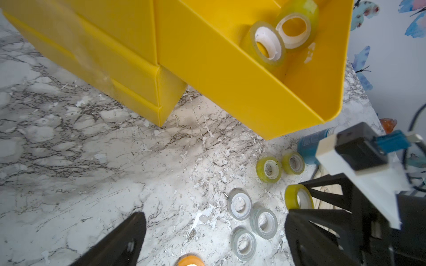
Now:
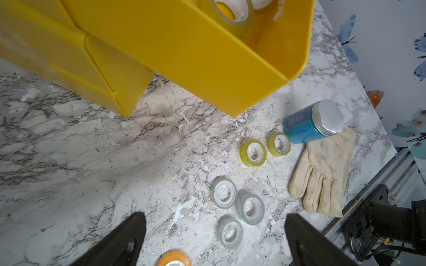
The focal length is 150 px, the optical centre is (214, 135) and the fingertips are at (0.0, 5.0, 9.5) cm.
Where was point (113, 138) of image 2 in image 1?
[146, 144]
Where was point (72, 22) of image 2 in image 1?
[156, 60]
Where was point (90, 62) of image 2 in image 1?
[155, 86]
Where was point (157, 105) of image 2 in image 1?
[185, 118]
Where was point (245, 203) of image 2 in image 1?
[259, 216]
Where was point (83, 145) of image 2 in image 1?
[122, 148]
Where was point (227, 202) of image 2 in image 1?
[242, 214]
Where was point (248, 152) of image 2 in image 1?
[264, 168]
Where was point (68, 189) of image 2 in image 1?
[106, 186]
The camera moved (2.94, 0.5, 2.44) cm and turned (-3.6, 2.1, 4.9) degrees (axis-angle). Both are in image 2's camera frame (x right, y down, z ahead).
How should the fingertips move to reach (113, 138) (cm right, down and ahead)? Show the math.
In image 1: (146, 144)
Lens distortion: small
Corrected for the turn = (146, 144) rotated by (3.6, -2.1, -4.9) degrees = (140, 141)
Disparity in x = 140 - 113 = 27 px
Pixels from centre = 140 - 214 = -74 px
Depth = (focal length · move right - pixels from centre · move ahead) / disparity = (150 · 2.94 - (-74) · 2.44) / 27 = (441 - (-180.56)) / 27 = 621.56 / 27 = 23.0 cm
Right of the camera ≈ -15.7 cm
Down from the camera ≈ 0.5 cm
Offset = (right, down, depth) - fingertips = (-15.7, 0.5, 23.0) - (0.0, 5.0, 9.5) = (-15.7, -4.5, 13.5) cm
Is that point where the fingertips would close? no
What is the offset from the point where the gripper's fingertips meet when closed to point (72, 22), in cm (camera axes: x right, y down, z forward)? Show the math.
In image 1: (156, 60)
Lens distortion: small
Corrected for the turn = (156, 60) rotated by (3.6, -2.1, -4.9) degrees = (141, 52)
Disparity in x = 141 - 72 = 69 px
Pixels from centre = 141 - 214 = -73 px
Depth = (focal length · move right - pixels from centre · move ahead) / disparity = (150 · 2.94 - (-73) · 2.44) / 69 = (441 - (-178.12)) / 69 = 619.12 / 69 = 9.0 cm
Right of the camera ≈ -8.6 cm
Down from the camera ≈ -6.4 cm
Offset = (right, down, depth) - fingertips = (-8.6, -6.4, 9.0) - (0.0, 5.0, 9.5) = (-8.6, -11.4, -0.5) cm
Is that point where the fingertips would close? no
